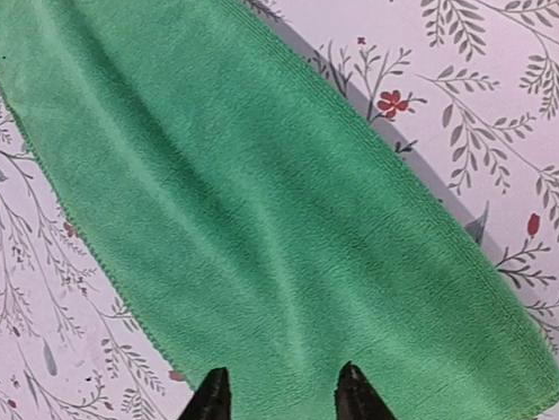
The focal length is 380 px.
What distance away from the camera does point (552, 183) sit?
14.4 centimetres

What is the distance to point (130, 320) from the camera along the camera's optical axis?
0.630 ft

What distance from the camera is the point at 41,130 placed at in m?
0.196

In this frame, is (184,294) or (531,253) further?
(184,294)

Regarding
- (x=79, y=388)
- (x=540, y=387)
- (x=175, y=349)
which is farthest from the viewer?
(x=79, y=388)

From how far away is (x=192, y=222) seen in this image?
0.177 m

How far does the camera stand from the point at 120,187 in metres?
0.185

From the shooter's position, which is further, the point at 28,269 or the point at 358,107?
the point at 28,269

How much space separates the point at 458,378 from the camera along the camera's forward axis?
0.491 ft

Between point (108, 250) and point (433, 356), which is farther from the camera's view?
point (108, 250)

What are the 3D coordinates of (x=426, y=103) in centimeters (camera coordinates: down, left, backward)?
(-4.6, -6.5, -15.6)

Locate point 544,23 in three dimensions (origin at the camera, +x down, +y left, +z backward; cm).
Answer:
(-8.8, -13.0, -14.0)

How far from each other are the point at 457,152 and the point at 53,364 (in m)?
0.262

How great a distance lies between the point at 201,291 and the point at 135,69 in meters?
0.118

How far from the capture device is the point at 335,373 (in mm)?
164

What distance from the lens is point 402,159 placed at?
16.0 centimetres

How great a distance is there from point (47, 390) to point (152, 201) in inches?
6.39

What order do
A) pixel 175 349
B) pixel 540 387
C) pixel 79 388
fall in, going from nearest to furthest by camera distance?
pixel 540 387, pixel 175 349, pixel 79 388

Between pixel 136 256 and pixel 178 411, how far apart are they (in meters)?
0.089

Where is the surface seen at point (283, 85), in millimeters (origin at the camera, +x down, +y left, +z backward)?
(-56, -2, -165)

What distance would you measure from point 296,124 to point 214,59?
5.3 centimetres

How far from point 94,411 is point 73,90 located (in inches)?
7.64

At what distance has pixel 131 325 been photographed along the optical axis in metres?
0.192
